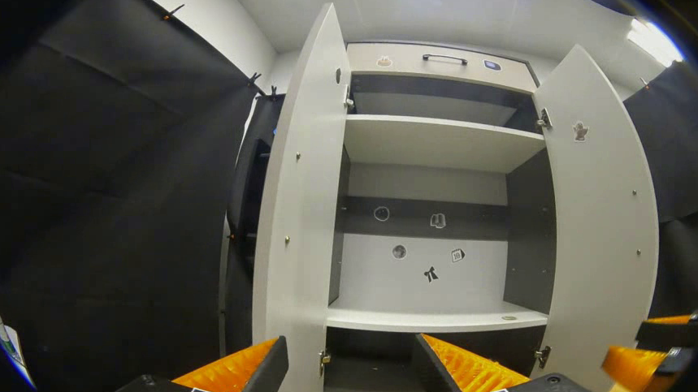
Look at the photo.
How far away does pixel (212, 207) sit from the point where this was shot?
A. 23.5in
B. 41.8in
B
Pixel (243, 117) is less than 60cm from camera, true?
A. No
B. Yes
A
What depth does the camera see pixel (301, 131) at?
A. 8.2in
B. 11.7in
B
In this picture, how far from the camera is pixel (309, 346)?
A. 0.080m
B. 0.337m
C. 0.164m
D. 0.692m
B
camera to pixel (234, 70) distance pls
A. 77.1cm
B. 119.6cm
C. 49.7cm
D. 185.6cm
B
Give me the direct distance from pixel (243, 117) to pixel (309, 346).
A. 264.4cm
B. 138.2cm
B
